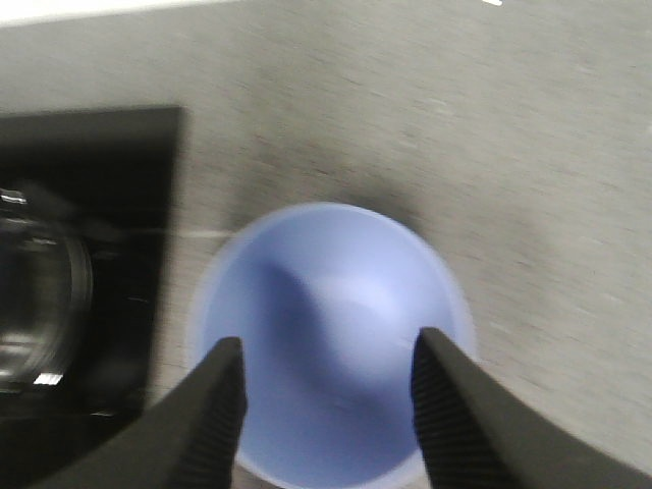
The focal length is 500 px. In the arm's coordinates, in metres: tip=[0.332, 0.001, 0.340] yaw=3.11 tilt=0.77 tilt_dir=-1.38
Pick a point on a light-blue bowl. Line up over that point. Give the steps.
Light-blue bowl: at (327, 289)
Going straight down, the gripper lands at: (403, 409)
Gap right in the picture ~ -0.042 m
Gap up in the picture ~ 0.074 m
Picture right, in the arm's axes = (cos(yaw), sin(yaw)) = (cos(3.11), sin(3.11)) = (-1.000, 0.032)
Picture up, in the arm's axes = (-sin(yaw), cos(yaw)) = (-0.032, -1.000)
Move = gap right * picture right + gap up * picture up = -0.042 * (-1.000, 0.032) + 0.074 * (-0.032, -1.000) = (0.040, -0.075) m
Target = tip + move = (0.332, 0.001) + (0.040, -0.075) = (0.372, -0.074) m
Length of the move = sqrt(0.040**2 + (-0.075)**2) = 0.085 m
Already lined up (within 0.02 m)? 0.085 >= 0.02, so no
